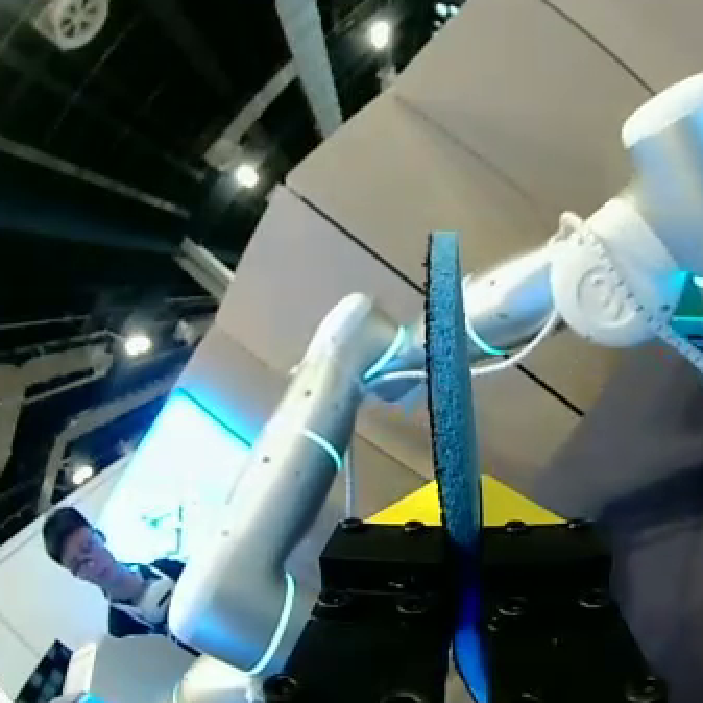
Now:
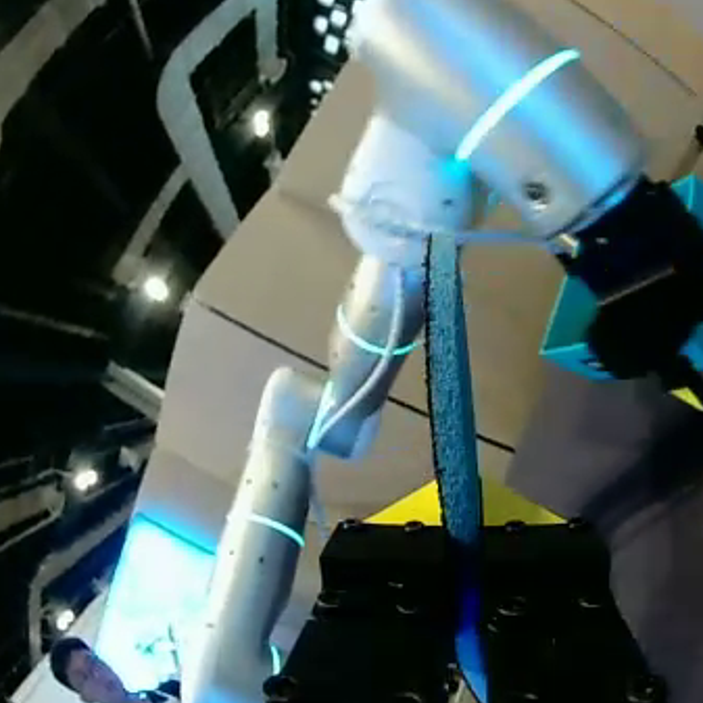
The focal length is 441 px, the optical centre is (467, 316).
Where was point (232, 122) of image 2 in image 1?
[350, 28]
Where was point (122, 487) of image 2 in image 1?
[172, 357]
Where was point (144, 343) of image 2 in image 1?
[225, 224]
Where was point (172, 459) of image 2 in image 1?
[226, 341]
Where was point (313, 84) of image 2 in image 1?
[439, 6]
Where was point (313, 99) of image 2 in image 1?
[437, 20]
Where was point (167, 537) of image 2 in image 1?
[204, 415]
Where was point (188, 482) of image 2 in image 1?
[238, 366]
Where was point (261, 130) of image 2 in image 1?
[379, 41]
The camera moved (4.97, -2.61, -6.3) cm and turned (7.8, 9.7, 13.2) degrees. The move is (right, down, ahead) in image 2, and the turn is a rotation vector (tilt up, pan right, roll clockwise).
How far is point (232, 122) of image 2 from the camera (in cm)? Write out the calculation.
Same point in image 1: (350, 28)
Lens distortion: too large to triangulate
Estimated depth ≈ 509.1 cm
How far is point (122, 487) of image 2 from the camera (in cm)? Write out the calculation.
Same point in image 1: (172, 357)
Lens distortion: too large to triangulate
Estimated depth ≈ 484.3 cm
